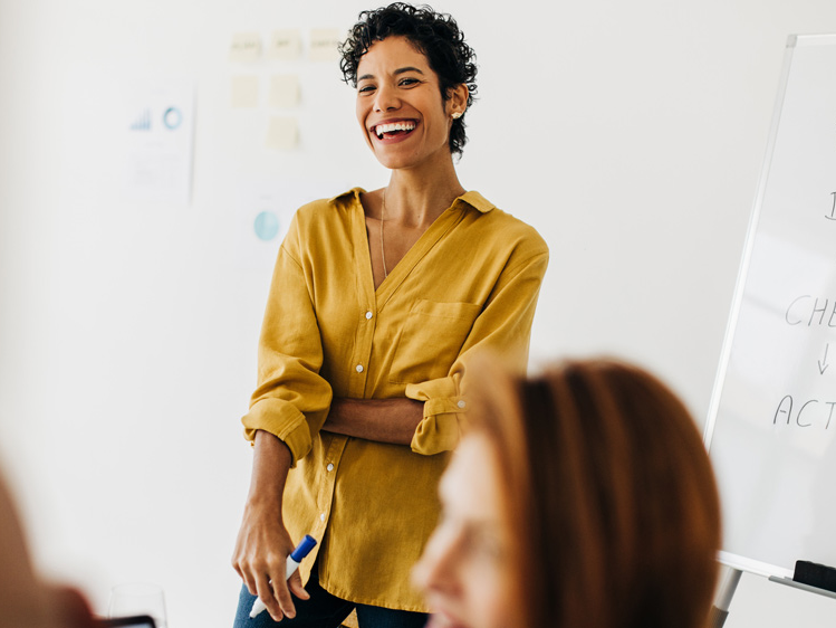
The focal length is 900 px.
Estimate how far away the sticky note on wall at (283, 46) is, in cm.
271.3
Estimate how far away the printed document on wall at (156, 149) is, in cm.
298.8
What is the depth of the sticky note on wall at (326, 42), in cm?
264.5
